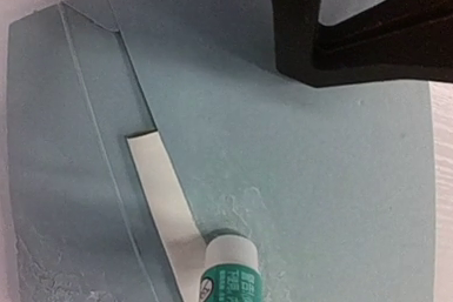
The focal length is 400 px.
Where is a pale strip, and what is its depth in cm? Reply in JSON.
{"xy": [160, 198], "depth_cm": 13.1}
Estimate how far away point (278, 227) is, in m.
0.133
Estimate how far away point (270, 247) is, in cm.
13.6
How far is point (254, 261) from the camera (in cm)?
11.9
